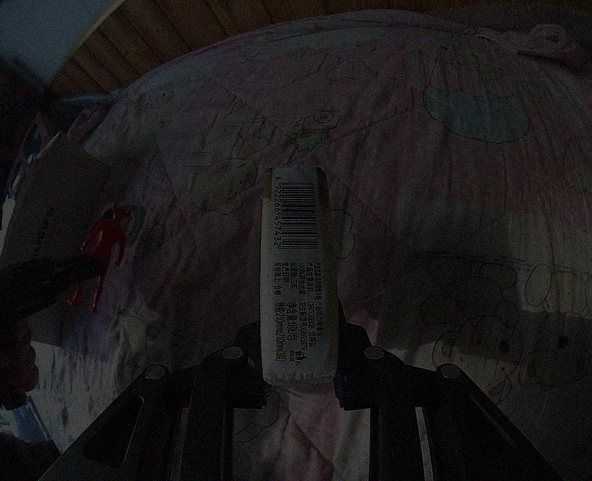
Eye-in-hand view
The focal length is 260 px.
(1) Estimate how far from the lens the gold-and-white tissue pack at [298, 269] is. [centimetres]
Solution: 7.8
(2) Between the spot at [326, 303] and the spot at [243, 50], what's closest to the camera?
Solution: spot at [326, 303]
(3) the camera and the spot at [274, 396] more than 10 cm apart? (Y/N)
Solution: Y
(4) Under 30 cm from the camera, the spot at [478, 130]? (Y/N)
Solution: Y
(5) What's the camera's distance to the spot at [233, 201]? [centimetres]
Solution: 20.9
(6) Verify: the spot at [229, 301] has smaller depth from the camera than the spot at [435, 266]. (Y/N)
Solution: N
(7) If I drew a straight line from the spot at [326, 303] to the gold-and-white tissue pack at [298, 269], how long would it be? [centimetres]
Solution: 1.3
